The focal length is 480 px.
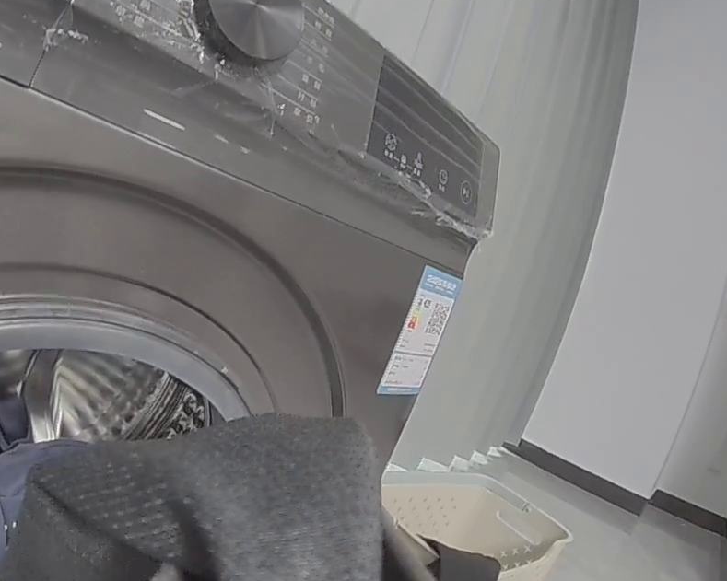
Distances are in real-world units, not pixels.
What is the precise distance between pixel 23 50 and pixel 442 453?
2004mm

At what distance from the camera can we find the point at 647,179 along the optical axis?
7.578ft

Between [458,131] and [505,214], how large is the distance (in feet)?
4.465

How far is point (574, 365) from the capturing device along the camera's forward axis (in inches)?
94.48

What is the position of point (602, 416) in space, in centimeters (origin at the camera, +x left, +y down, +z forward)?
(-115.8, 64.0, 228.4)

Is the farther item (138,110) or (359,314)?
(359,314)

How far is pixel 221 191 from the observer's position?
0.244m

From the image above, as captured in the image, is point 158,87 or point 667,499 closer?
point 158,87

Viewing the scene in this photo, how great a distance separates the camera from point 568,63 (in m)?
1.785

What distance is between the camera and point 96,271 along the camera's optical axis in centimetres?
22.3

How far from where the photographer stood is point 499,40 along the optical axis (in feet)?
4.499

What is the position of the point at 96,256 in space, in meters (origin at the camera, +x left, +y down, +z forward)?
(0.135, -0.013, 0.220)

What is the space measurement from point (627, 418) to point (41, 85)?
2594 mm

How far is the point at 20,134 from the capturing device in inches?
6.45

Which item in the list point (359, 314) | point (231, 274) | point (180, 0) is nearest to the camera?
point (180, 0)

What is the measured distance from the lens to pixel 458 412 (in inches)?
74.70

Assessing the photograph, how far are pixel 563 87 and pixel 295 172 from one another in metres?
1.897
